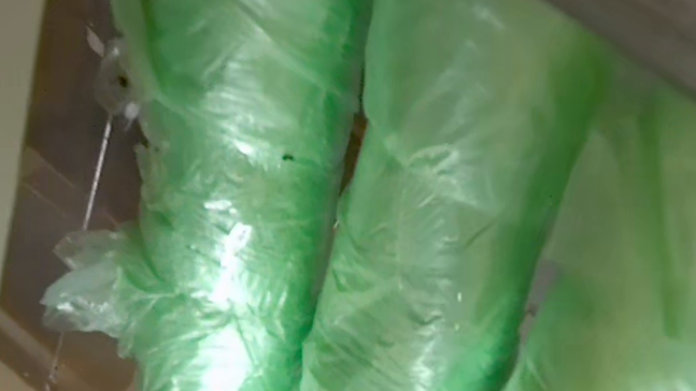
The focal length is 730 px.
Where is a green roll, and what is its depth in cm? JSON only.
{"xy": [486, 72], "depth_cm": 9.7}
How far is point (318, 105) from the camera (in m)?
0.119
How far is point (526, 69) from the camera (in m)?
0.096
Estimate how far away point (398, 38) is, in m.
0.102
